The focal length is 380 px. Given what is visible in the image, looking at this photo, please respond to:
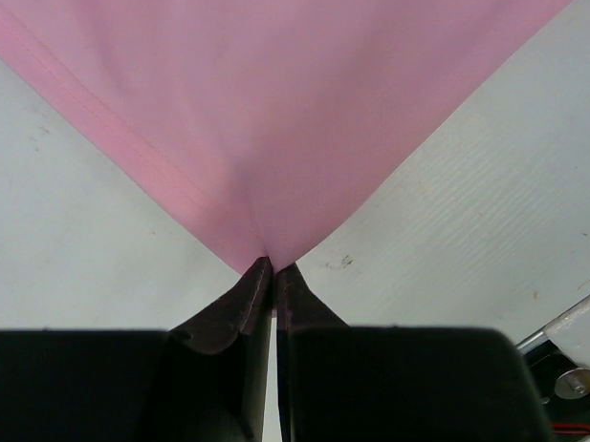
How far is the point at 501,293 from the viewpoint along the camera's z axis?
0.24 m

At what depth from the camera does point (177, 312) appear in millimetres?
254

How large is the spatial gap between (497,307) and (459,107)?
13.6cm

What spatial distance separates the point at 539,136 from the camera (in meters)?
0.20

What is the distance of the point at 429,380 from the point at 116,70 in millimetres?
211

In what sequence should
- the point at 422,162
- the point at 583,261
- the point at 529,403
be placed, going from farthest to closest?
the point at 583,261 > the point at 422,162 > the point at 529,403

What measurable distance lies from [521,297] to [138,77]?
10.45 inches

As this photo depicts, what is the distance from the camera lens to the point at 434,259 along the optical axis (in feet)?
0.76

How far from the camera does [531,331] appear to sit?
25.3cm

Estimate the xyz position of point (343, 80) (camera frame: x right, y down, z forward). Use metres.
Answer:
(0.025, -0.072, 0.191)

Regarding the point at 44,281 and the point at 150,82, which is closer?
the point at 150,82

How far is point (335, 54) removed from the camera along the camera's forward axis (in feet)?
0.61

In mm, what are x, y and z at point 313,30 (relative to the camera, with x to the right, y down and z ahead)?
(9, -92, 180)

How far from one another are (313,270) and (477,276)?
10.4 centimetres

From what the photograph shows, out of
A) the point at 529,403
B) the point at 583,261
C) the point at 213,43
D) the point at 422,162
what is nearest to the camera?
the point at 529,403

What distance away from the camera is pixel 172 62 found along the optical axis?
0.619ft

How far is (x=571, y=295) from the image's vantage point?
0.24 metres

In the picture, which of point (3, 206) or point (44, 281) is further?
point (44, 281)

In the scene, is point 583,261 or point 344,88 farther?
point 583,261

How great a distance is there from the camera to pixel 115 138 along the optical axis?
20.7cm

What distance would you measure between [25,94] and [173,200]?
0.310ft

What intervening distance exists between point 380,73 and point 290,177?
2.84 inches

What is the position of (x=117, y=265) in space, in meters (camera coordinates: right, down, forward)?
(-0.115, 0.029, 0.239)
